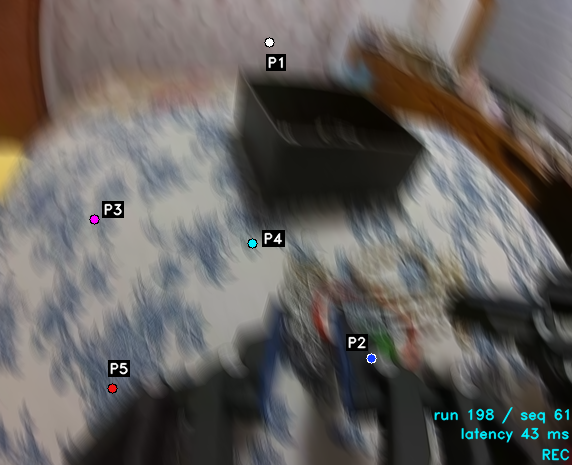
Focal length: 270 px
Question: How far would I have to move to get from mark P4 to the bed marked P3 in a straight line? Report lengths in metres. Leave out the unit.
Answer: 0.117

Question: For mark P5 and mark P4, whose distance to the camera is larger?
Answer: mark P4

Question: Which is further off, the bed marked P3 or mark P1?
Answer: mark P1

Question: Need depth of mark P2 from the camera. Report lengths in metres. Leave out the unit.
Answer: 0.077

